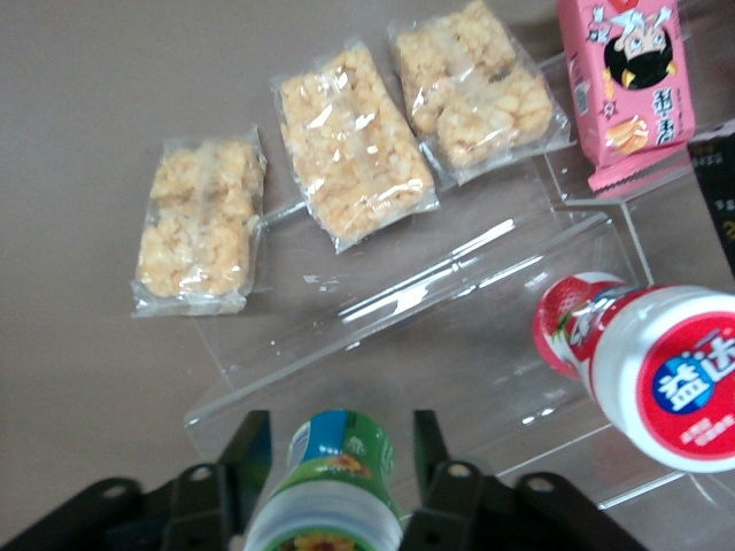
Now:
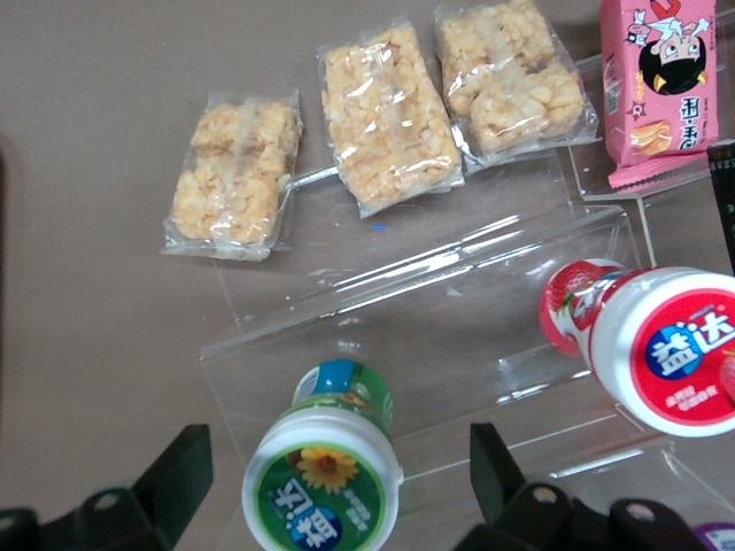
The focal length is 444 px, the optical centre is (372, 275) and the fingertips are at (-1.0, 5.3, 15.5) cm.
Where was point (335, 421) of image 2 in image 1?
[327, 499]
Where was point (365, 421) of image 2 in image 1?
[360, 491]
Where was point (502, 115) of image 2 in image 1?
[470, 130]
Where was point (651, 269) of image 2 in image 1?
[647, 288]
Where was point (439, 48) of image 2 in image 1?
[397, 65]
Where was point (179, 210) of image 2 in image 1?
[146, 269]
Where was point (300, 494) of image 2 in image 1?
out of view
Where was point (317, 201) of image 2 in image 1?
[290, 238]
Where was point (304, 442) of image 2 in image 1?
[296, 529]
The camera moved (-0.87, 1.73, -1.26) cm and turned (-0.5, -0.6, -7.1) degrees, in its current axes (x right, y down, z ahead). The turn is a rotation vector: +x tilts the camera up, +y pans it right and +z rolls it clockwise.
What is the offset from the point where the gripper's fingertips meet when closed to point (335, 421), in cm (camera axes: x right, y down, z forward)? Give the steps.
Same point in image 1: (327, 499)
Lens distortion: small
With the camera's turn undone = (327, 499) rotated by (0.5, 0.6, 7.1) degrees = (305, 487)
Parallax in y = 487 - 421 = 66 px
Pixels from centre = 487 - 275 = 212 px
Depth = (focal length * move down - pixels from centre * move ahead) / parallax = (444 * 1.73 - 212 * (-1.26)) / 66 = (768.12 - (-267.12)) / 66 = 1035.24 / 66 = 15.7 cm
Right of the camera = (x - centre x) * depth / focal length = (335 - 372) * 15.7 / 444 = -1.3 cm
Down from the camera = (y - centre y) * depth / focal length = (421 - 275) * 15.7 / 444 = 5.2 cm
Offset = (right, down, depth) - fingertips = (-1.3, 5.2, 15.7) - (-1.0, 5.3, 15.5) = (-0.3, -0.1, 0.2) cm
Would closing now pinch that exact spot? yes
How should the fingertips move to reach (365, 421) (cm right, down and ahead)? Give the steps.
Same point in image 1: (360, 491)
Lens distortion: small
With the camera's turn undone = (360, 491) rotated by (0.5, 0.6, 7.1) degrees = (338, 483)
Parallax in y = 483 - 421 = 62 px
Pixels from centre = 483 - 275 = 208 px
Depth = (focal length * move down - pixels from centre * move ahead) / parallax = (444 * 1.73 - 208 * (-1.26)) / 62 = (768.12 - (-262.08)) / 62 = 1030.2 / 62 = 16.6 cm
Right of the camera = (x - centre x) * depth / focal length = (365 - 372) * 16.6 / 444 = -0.3 cm
Down from the camera = (y - centre y) * depth / focal length = (421 - 275) * 16.6 / 444 = 5.5 cm
Offset = (right, down, depth) - fingertips = (-0.3, 5.5, 16.6) - (-1.0, 5.3, 15.5) = (0.7, 0.2, 1.1) cm
Would closing now pinch that exact spot? maybe
